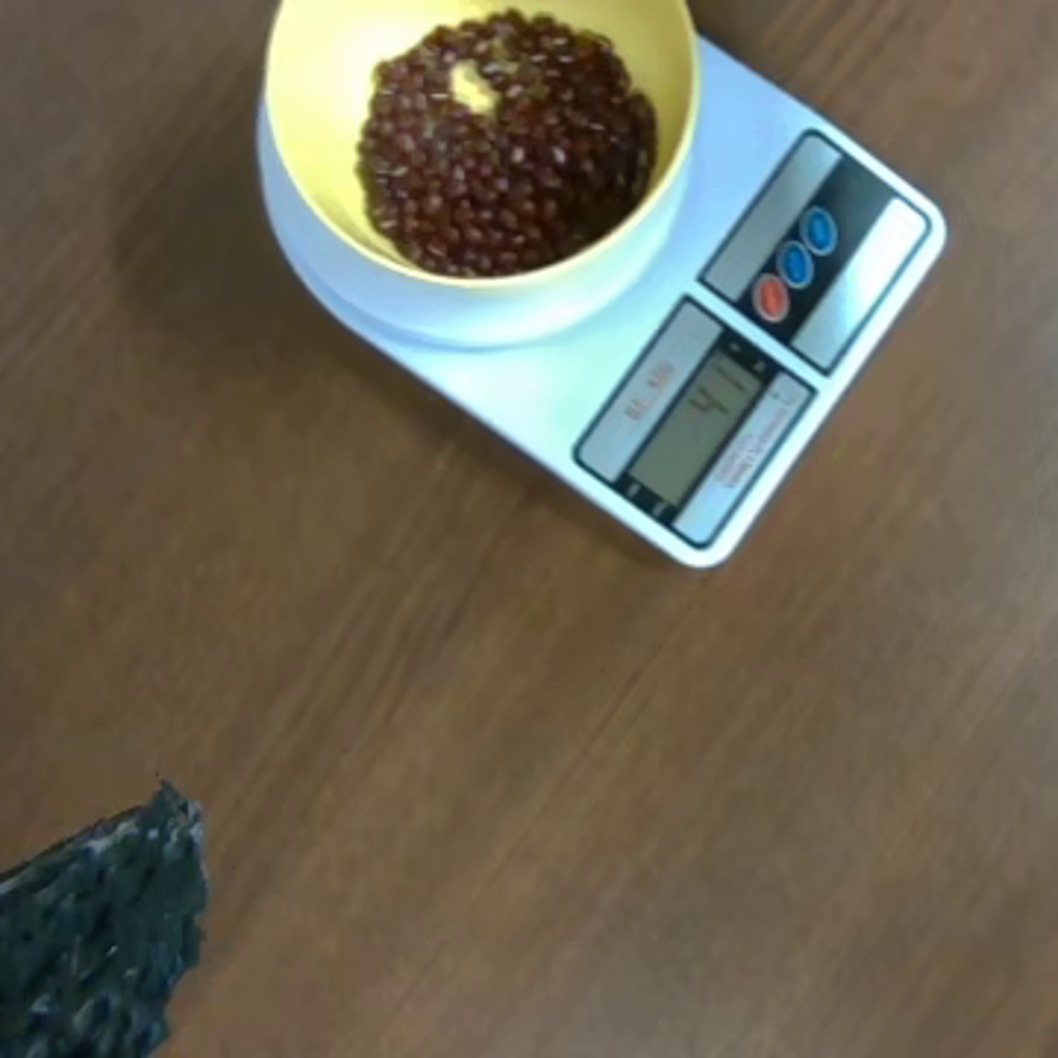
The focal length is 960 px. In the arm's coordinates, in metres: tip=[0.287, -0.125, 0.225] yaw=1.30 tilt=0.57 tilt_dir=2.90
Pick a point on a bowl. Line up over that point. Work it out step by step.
Bowl: at (342, 42)
Going straight down, the gripper lands at: (668, 707)
Offset right in the image ≈ -0.100 m
Offset up in the image ≈ 0.200 m
Image right, in the arm's axes = (cos(yaw), sin(yaw)) = (cos(1.30), sin(1.30)) = (0.267, 0.964)
Image up, in the arm's axes = (-sin(yaw), cos(yaw)) = (-0.964, 0.267)
Move = offset right × image right + offset up × image up = -0.100 × (0.267, 0.964) + 0.200 × (-0.964, 0.267) = (-0.220, -0.043) m
New position = tip + move = (0.287, -0.125) + (-0.220, -0.043) = (0.067, -0.168) m
Distance to move = √((-0.220)² + (-0.043)²) = 0.224 m
Lined up before moving (within 0.02 m)? 0.224 ≥ 0.02, so no
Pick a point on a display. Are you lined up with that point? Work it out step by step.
Display: at (706, 412)
Going straight down, the gripper lands at: (668, 707)
Offset right in the image ≈ 0.011 m
Offset up in the image ≈ 0.098 m
Image right, in the arm's axes = (cos(yaw), sin(yaw)) = (cos(1.30), sin(1.30)) = (0.267, 0.964)
Image up, in the arm's axes = (-sin(yaw), cos(yaw)) = (-0.964, 0.267)
Move = offset right × image right + offset up × image up = 0.011 × (0.267, 0.964) + 0.098 × (-0.964, 0.267) = (-0.092, 0.037) m
New position = tip + move = (0.287, -0.125) + (-0.092, 0.037) = (0.195, -0.088) m
Distance to move = √((-0.092)² + 0.037²) = 0.099 m
Lined up (within 0.02 m)? 0.099 ≥ 0.02, so no
